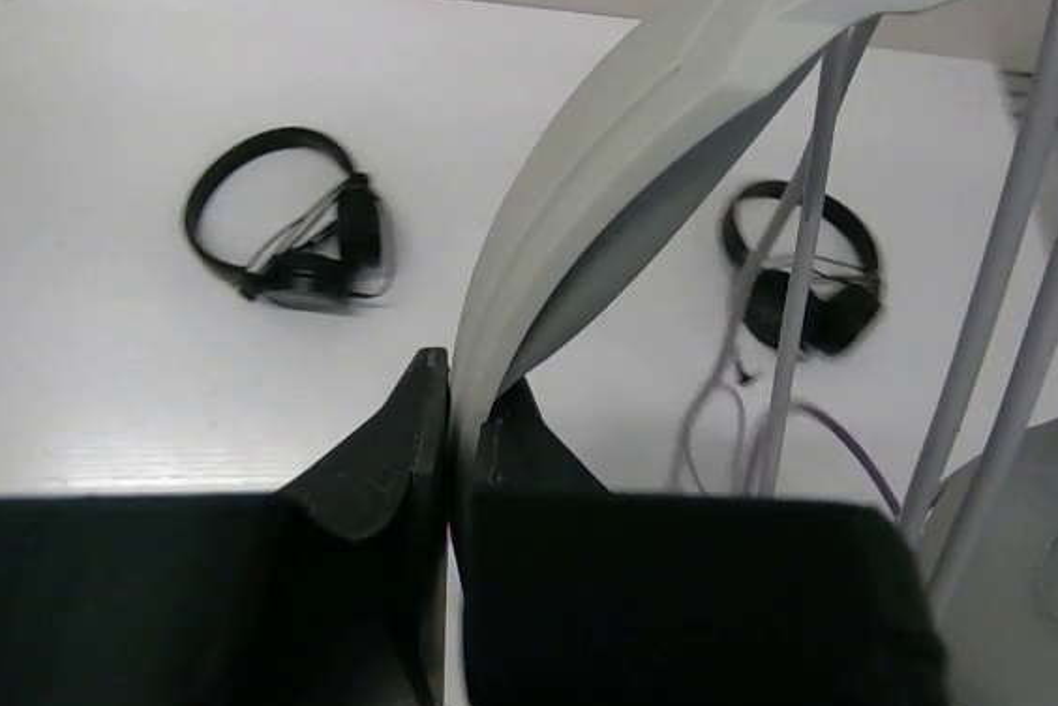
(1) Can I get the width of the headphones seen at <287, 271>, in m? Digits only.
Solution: 0.160
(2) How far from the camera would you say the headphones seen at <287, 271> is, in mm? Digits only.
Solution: 560
